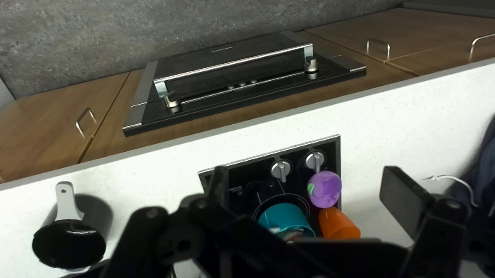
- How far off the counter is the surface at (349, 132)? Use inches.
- 0.0 inches.
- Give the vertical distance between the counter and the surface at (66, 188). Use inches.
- 3.0 inches.
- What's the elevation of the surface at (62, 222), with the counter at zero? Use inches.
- 3.2 inches.
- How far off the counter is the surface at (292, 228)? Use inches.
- 3.3 inches.
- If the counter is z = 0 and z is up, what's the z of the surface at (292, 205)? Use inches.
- 1.0 inches.
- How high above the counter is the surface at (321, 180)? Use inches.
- 1.9 inches.
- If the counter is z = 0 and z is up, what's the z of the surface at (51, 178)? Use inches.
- 0.0 inches.
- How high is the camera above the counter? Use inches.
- 18.3 inches.
